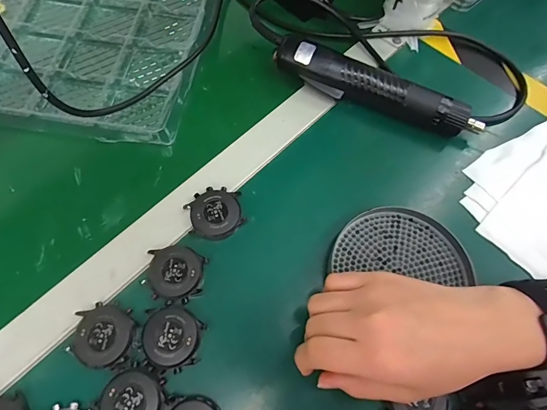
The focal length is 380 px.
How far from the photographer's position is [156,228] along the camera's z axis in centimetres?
33.7

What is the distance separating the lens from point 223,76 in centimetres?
42.4

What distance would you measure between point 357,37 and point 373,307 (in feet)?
1.050

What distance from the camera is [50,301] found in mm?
317

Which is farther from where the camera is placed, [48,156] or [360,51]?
[360,51]

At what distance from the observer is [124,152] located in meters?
0.375

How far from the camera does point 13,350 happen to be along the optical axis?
0.974 ft

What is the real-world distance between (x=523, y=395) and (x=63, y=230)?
374mm

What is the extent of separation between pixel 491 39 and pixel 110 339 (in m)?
0.927

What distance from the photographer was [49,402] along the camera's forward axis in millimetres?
283

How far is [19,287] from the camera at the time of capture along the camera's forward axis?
320 millimetres

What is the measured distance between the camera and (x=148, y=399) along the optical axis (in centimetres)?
28.2

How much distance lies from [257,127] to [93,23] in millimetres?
246

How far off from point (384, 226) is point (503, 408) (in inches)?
5.79

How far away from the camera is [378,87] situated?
374 mm

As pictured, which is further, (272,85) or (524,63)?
(524,63)

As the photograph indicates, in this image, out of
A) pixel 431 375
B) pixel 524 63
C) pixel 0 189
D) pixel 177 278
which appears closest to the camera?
pixel 431 375

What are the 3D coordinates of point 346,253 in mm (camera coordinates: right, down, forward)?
(61, 40, 335)

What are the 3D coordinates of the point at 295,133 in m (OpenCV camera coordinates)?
(0.021, -0.073, 0.380)

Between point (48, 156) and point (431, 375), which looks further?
point (48, 156)

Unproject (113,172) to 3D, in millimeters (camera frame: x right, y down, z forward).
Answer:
(-158, -33, 367)

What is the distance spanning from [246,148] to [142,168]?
0.105m

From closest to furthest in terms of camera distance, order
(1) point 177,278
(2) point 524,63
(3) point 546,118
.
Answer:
(1) point 177,278 < (3) point 546,118 < (2) point 524,63
